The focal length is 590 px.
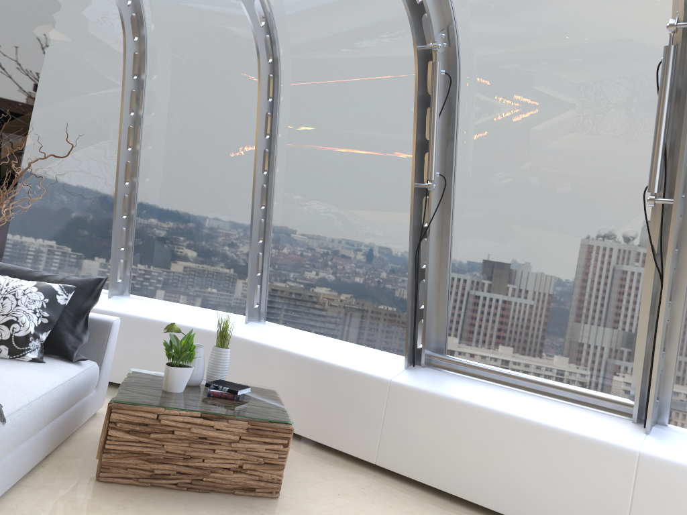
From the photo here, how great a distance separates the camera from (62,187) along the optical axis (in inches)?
209

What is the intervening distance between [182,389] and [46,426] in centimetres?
72

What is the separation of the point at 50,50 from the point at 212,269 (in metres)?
2.29

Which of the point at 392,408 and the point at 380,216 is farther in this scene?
the point at 380,216

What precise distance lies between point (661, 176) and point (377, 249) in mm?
2055

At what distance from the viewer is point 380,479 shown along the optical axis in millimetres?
3888

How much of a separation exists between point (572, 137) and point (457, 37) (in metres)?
0.99

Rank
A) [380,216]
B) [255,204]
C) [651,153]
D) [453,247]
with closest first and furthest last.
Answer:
[651,153]
[453,247]
[380,216]
[255,204]

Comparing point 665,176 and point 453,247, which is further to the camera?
point 453,247

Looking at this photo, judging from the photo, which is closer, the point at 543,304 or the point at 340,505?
the point at 340,505

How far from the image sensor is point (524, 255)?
3889 mm

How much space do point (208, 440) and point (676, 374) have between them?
2.69m

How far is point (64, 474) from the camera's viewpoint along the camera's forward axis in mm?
3052

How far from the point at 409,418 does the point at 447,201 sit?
149 cm

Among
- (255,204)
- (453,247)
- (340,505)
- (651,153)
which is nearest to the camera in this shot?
(651,153)

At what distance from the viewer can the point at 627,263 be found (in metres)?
3.53

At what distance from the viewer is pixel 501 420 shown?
11.7 feet

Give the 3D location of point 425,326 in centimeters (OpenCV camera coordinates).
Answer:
(57, 48, 415)

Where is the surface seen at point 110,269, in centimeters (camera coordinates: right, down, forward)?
(-202, 10, 516)

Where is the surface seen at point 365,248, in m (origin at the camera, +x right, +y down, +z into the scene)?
(0.17, -0.07, 4.63)

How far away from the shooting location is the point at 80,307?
12.6 feet

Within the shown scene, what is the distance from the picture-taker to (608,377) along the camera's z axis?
3.69 metres

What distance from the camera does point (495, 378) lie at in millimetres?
3966
